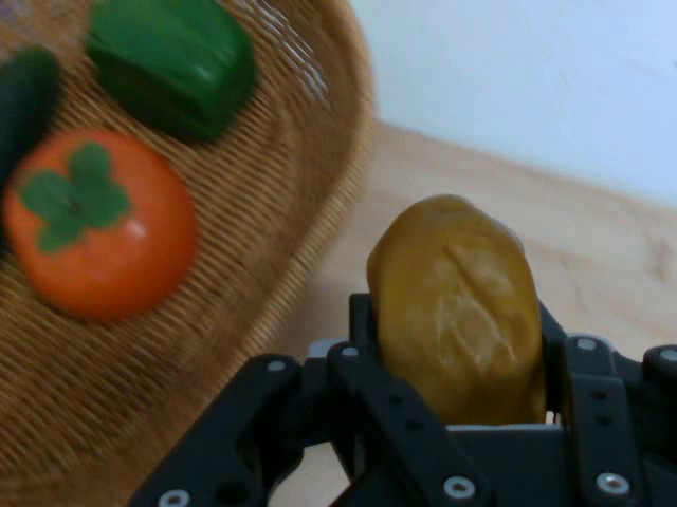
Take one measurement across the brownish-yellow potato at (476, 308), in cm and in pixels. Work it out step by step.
True size ≈ 4.0 cm
Opposite edges: (375, 317), (538, 304)
Apparent size = √((538 - 375)² + (317 - 304)²) = 164 px
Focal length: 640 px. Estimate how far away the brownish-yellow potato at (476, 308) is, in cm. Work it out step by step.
Depth = focal length × true size / apparent size = 640 × 4.0 / 164 = 15.6 cm
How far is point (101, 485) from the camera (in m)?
0.29
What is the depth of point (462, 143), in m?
0.38
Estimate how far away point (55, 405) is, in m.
0.31
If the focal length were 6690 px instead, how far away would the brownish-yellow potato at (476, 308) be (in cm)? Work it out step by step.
Depth = focal length × true size / apparent size = 6690 × 4.0 / 164 = 163.2 cm
